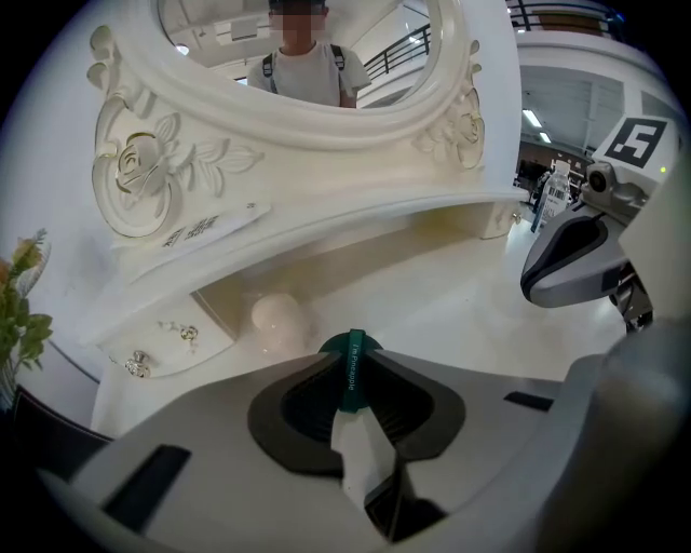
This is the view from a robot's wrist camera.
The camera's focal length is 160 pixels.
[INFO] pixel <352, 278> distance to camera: 19.4 centimeters
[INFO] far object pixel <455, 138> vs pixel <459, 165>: pixel <459, 165>
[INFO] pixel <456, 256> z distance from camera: 21.0 centimeters
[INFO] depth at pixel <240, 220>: 11.4 centimeters
